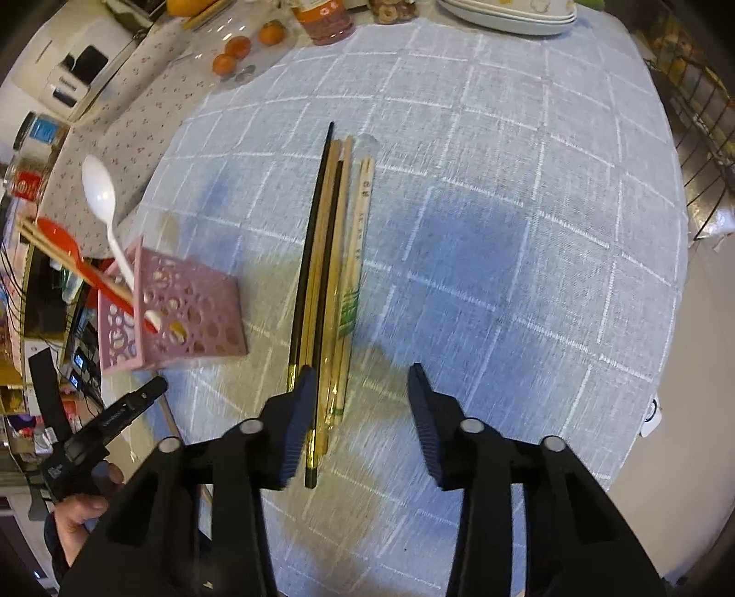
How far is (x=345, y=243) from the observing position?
191 millimetres

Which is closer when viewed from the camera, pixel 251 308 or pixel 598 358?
pixel 598 358

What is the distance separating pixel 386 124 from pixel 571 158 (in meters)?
0.146

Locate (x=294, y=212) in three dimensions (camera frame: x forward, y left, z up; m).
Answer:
(0.208, 0.053, 0.071)

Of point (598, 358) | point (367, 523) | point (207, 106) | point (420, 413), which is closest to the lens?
point (420, 413)

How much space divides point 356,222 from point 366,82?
0.490ft

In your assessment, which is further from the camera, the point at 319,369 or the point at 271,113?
the point at 271,113

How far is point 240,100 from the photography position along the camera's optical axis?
0.841ft

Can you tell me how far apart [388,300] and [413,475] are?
0.390 ft

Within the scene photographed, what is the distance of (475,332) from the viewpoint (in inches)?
6.30

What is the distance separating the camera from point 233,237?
226mm

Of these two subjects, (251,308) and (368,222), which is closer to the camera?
(368,222)

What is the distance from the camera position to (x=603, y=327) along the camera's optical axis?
132mm

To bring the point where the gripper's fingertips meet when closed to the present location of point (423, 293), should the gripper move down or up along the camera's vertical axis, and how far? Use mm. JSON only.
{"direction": "up", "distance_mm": 43}

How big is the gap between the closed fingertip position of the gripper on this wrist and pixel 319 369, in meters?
0.063

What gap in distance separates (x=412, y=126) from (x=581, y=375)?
0.697 feet

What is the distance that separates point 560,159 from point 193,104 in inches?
25.13

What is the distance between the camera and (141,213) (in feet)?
0.973

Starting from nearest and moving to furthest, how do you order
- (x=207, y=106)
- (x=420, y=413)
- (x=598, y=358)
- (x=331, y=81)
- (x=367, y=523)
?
(x=420, y=413) → (x=598, y=358) → (x=367, y=523) → (x=331, y=81) → (x=207, y=106)

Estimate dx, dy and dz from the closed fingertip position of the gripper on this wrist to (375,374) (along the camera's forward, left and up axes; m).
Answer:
(0.047, -0.007, -0.008)

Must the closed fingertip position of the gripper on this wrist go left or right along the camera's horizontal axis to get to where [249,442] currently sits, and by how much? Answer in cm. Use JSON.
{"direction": "left", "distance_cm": 3.3}

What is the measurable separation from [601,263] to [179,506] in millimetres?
233

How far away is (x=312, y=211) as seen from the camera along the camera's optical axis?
0.199m

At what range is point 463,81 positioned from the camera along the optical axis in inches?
6.85

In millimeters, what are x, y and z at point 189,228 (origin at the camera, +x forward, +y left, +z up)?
(248, 180, 79)

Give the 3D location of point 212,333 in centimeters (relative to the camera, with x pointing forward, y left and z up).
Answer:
(17.8, 10.5, -2.1)

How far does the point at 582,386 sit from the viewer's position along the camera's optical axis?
5.22 inches
